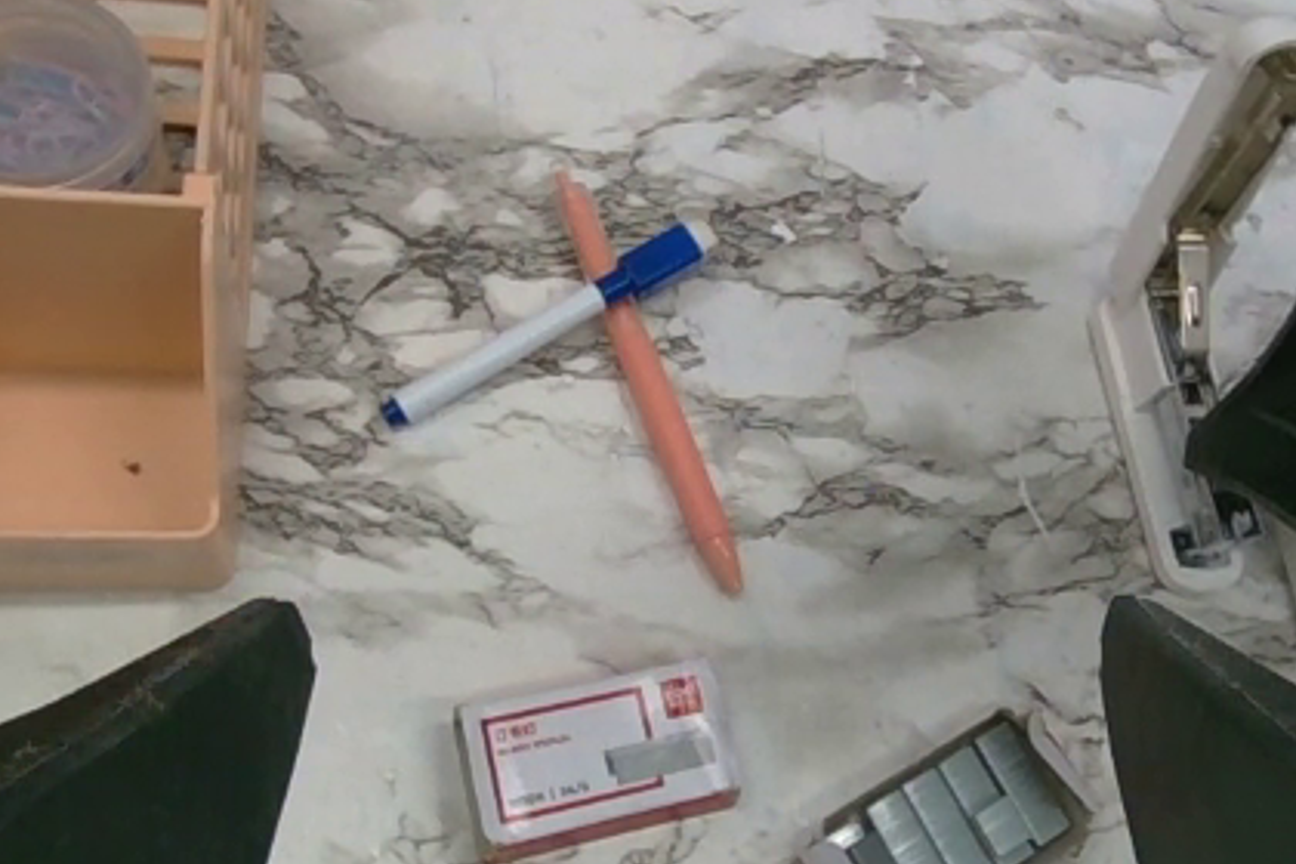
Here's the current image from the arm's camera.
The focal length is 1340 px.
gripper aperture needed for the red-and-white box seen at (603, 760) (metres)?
0.037 metres
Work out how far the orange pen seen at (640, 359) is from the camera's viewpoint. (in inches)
15.6 inches
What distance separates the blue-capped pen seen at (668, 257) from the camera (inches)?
15.6 inches
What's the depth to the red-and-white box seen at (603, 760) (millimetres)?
343 millimetres
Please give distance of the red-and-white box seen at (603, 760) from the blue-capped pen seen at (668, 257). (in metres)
0.147 metres
